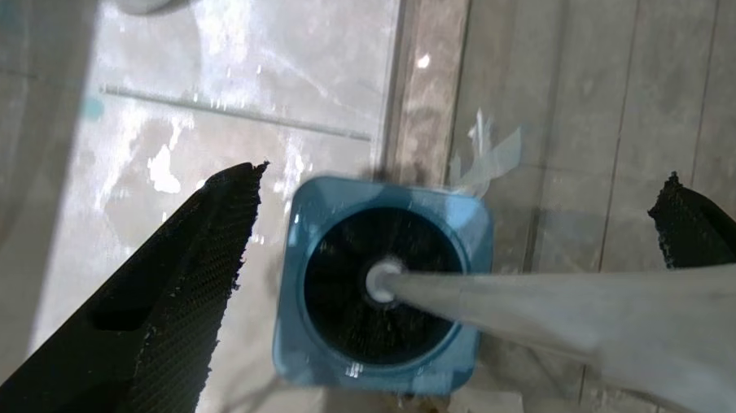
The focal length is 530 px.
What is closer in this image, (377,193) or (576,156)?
(377,193)

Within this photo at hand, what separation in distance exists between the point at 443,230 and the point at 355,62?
0.695ft

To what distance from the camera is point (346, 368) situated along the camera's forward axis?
9.91 inches

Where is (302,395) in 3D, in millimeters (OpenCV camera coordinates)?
(-51, 149, 415)

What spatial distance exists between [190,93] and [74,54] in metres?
0.082

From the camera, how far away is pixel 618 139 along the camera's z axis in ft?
1.434

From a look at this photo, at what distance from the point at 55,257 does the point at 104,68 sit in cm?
13.9

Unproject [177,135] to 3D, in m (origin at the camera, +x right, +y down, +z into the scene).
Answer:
(-0.140, -0.053, 0.402)

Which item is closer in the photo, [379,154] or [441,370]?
[441,370]

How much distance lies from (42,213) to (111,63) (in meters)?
0.117

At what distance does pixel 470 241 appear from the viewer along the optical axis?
0.260 m

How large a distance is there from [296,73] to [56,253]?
21.6 centimetres

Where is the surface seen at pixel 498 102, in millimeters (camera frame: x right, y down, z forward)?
(100, -79, 395)

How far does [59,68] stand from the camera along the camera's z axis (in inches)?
15.44

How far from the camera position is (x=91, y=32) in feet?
1.299

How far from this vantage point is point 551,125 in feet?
1.376

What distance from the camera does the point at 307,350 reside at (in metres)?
0.249

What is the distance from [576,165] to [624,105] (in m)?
0.077

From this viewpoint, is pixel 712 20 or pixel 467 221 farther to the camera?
pixel 712 20

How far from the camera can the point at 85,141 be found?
39.3 cm

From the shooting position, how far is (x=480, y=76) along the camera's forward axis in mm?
389
